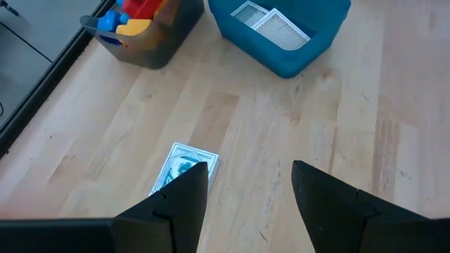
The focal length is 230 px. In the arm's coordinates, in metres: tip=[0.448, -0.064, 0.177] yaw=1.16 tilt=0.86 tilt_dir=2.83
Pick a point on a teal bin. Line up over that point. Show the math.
Teal bin: pixel (295, 60)
Spot straight below the gripper: (253, 219)
Offset right in the picture ≈ 0.068 m
Offset up in the picture ≈ 0.190 m
Picture right, in the arm's axes = (cos(yaw), sin(yaw)) = (cos(1.16), sin(1.16)) = (0.399, 0.917)
Picture up, in the arm's axes = (-sin(yaw), cos(yaw)) = (-0.917, 0.399)
Move = offset right × picture right + offset up × picture up = 0.068 × (0.399, 0.917) + 0.190 × (-0.917, 0.399) = (-0.147, 0.138) m
Target = tip + move = (0.448, -0.064) + (-0.147, 0.138) = (0.301, 0.074) m
Distance to move = √((-0.147)² + 0.138²) = 0.202 m
Lined up already (within 0.02 m)? 0.202 ≥ 0.02, so no
